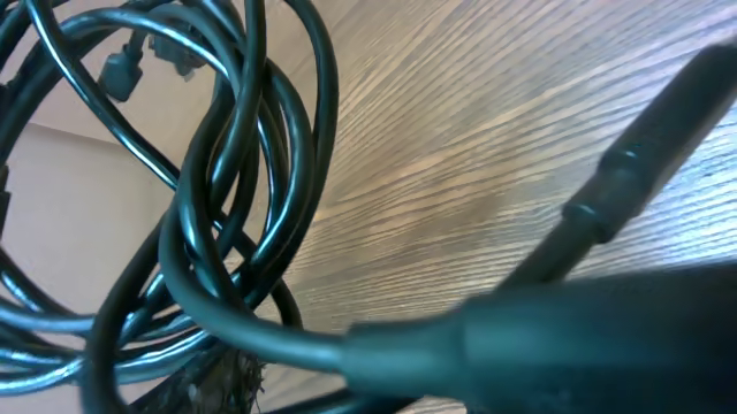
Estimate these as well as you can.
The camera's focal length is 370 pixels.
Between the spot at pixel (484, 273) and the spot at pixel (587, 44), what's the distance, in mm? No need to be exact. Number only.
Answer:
159
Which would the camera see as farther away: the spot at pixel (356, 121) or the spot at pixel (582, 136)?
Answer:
spot at pixel (356, 121)
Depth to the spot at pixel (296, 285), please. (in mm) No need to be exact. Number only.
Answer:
428
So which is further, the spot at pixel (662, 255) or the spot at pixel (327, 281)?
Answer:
spot at pixel (327, 281)
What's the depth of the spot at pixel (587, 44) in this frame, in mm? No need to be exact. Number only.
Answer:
228
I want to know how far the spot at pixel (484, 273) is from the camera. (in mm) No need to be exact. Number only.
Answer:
258
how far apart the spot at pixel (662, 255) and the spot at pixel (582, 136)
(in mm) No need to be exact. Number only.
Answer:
79
